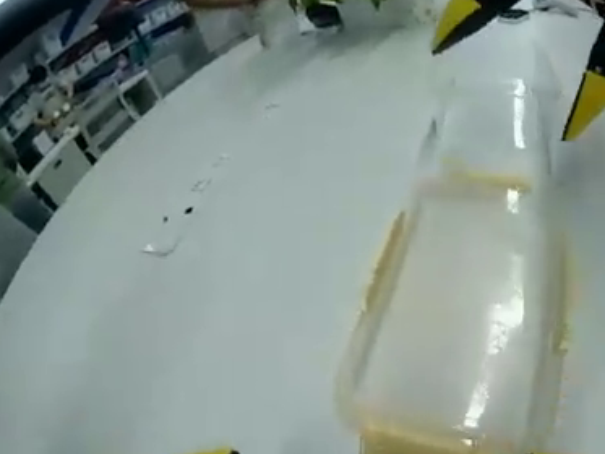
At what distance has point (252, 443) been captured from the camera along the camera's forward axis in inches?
6.21

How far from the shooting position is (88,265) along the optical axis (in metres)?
0.389

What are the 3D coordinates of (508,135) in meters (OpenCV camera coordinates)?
(0.174, -0.090, 0.257)

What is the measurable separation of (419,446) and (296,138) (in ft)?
1.039

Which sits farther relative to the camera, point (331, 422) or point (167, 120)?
point (167, 120)

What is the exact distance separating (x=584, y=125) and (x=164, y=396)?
308 millimetres

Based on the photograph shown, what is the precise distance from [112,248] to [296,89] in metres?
0.329

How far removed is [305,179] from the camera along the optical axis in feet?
0.992

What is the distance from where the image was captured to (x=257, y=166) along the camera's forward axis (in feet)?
1.162

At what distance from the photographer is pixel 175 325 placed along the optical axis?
24.2 centimetres

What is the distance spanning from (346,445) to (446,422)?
5.0 cm

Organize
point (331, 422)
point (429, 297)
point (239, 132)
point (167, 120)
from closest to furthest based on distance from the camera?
1. point (331, 422)
2. point (429, 297)
3. point (239, 132)
4. point (167, 120)

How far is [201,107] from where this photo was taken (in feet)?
2.052

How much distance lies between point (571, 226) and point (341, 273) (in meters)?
0.157

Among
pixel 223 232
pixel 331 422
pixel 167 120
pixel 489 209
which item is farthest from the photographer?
pixel 167 120

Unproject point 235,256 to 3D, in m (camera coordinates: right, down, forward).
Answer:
(-0.052, 0.022, 0.266)

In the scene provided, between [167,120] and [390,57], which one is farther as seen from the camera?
[167,120]

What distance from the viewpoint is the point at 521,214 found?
0.631ft

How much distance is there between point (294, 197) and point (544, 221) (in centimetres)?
19.4

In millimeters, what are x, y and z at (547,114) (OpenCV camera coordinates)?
(229, -127, 265)

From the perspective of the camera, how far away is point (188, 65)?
2589mm

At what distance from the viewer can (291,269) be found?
0.762ft

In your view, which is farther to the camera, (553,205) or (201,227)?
(201,227)
